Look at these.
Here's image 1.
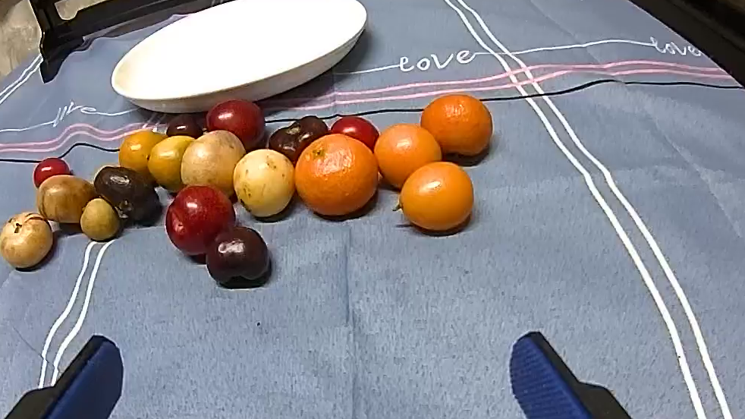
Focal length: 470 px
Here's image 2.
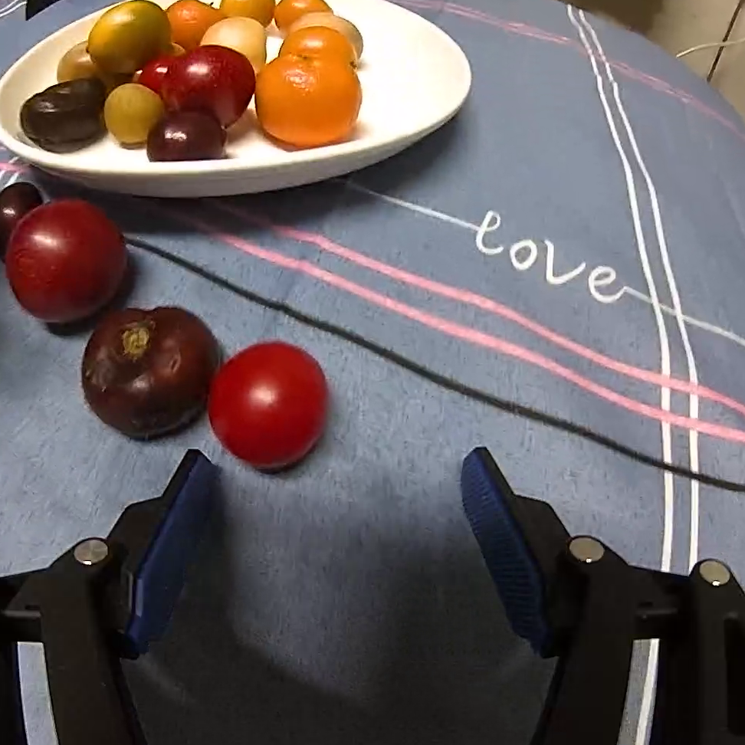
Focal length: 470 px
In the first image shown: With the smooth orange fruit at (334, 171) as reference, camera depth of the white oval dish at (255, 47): farther.
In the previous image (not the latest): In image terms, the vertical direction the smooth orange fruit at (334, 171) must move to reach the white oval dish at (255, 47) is up.
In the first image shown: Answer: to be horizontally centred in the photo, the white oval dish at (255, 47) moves right.
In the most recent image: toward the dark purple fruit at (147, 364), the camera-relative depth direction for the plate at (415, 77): closer
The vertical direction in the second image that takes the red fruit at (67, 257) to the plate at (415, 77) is up.
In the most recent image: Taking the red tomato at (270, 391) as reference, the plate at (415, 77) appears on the right side in the photo.
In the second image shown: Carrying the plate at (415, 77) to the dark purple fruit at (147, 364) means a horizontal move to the left in the frame.
